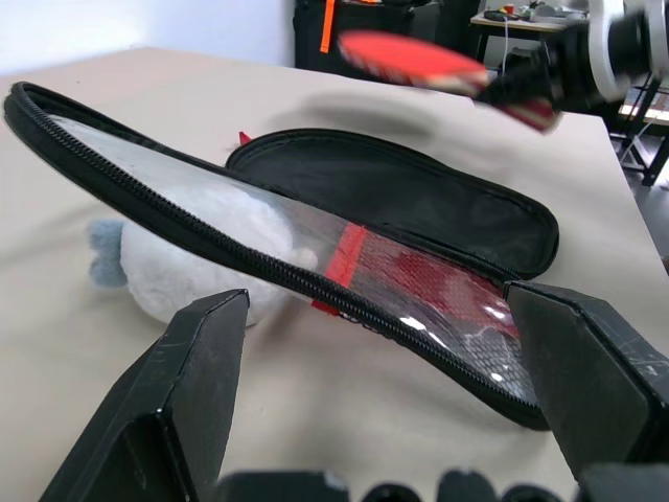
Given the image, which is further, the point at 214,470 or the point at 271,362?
the point at 271,362

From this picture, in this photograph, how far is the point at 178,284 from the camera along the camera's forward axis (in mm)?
161

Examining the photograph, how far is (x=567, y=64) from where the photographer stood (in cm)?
28.8

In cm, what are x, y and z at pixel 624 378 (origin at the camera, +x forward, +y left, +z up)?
(6.2, -4.4, -1.9)

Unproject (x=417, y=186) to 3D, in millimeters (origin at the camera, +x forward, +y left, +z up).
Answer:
(329, -67, 54)

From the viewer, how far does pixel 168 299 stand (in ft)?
0.532

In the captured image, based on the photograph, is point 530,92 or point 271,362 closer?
point 271,362

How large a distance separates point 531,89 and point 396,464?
11.59 inches

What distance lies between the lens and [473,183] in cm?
33.0

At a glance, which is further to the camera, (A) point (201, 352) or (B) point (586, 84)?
(B) point (586, 84)

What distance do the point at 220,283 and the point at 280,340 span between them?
4.2cm

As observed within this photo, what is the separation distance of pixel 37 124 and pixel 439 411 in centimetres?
16.6

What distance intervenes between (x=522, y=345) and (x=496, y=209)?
22.6cm

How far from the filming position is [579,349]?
7.3 centimetres

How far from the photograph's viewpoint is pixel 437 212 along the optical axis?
0.297m

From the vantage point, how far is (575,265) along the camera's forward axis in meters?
0.261

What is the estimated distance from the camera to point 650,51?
0.257 m

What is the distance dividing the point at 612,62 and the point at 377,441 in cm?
28.4

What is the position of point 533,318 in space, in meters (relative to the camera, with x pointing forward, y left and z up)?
(0.092, -0.045, -0.015)

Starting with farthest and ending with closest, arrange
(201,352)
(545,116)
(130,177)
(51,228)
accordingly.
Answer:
1. (545,116)
2. (51,228)
3. (130,177)
4. (201,352)

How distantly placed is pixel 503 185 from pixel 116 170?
0.312 metres

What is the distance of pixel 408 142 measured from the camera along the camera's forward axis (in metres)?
0.410

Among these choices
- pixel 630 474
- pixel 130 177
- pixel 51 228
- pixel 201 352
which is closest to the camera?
pixel 630 474
